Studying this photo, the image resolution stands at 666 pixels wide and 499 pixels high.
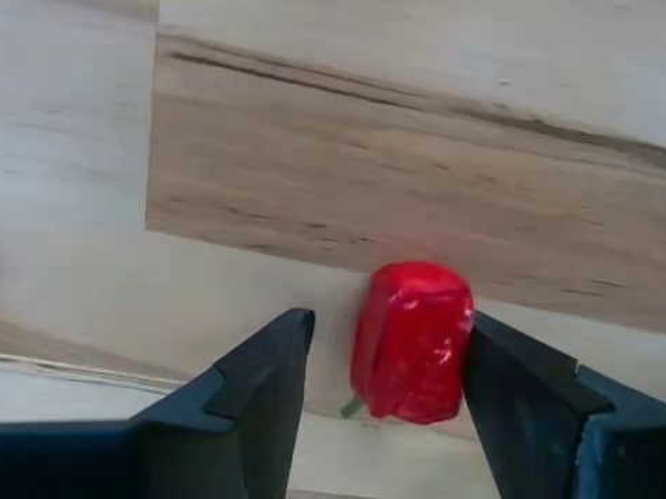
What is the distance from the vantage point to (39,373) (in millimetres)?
112

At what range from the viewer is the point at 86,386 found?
115 mm

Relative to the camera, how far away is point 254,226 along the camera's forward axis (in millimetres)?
92

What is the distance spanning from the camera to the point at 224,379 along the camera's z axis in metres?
0.07

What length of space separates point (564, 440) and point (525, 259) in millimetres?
45

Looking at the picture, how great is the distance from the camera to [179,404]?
0.06 metres

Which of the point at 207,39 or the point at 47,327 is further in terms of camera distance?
the point at 47,327

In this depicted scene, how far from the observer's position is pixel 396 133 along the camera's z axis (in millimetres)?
83

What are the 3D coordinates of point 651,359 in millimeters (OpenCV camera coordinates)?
(85, 29, 117)

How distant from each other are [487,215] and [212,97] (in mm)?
58

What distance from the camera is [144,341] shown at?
10.8cm

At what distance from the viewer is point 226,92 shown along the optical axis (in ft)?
0.26

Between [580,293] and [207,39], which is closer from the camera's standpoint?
[207,39]

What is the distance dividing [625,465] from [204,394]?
55 mm

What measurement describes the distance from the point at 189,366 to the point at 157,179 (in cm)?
5.0

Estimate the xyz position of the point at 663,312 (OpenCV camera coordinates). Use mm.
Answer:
(82, 16, 108)

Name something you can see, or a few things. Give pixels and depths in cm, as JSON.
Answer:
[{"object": "small red pepper", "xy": [411, 344], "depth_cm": 9.3}]
